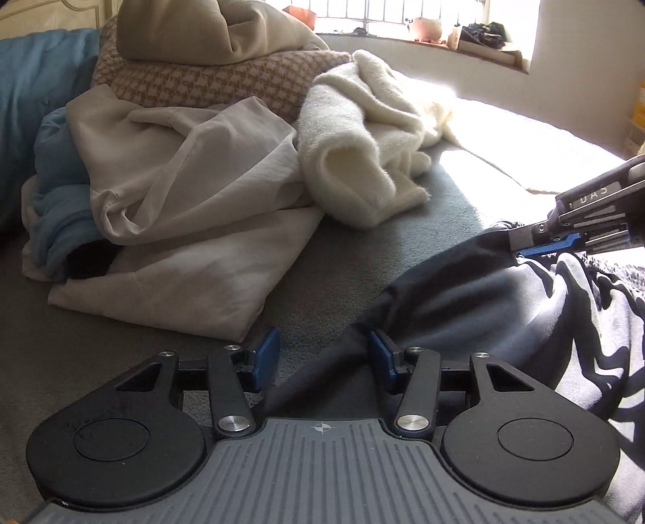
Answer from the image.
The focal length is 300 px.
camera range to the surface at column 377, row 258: 0.208 meters
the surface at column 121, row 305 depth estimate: 0.163 meters
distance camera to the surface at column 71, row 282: 0.166 meters
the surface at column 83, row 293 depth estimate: 0.163 meters
